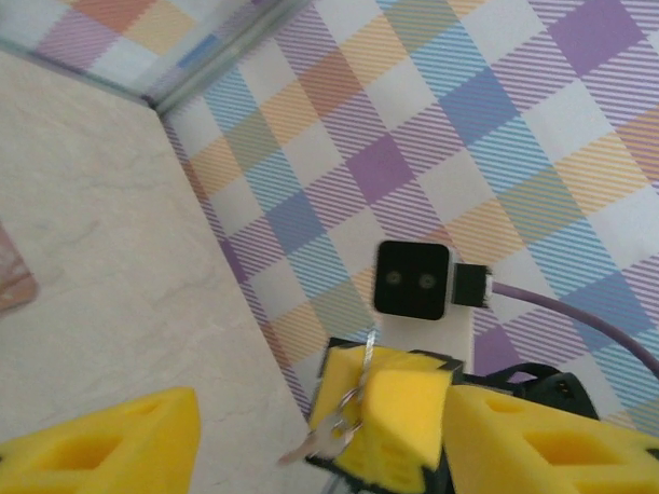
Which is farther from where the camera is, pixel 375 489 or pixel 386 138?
pixel 386 138

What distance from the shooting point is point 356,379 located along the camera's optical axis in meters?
0.148

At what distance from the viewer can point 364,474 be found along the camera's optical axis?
0.559ft

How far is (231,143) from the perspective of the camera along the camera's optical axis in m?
0.791

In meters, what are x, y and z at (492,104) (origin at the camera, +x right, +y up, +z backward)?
(0.246, 0.216, -0.645)

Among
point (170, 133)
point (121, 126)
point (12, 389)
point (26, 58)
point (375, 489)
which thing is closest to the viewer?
point (375, 489)

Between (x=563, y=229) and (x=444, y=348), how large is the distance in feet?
1.599

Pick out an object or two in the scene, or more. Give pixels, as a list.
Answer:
- thin key ring [353, 400]

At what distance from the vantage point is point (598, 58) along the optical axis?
1.961 feet

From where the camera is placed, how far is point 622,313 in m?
0.598

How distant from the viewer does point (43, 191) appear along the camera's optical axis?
0.462 m

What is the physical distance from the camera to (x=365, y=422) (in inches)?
5.55

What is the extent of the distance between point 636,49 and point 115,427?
74.7 centimetres

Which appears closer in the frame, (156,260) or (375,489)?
(375,489)

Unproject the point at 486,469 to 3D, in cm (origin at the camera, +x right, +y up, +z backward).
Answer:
(2.7, -3.8, -7.2)

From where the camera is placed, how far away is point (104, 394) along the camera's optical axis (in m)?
0.404

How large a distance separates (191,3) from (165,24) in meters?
0.053

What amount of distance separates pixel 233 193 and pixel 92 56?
12.22 inches
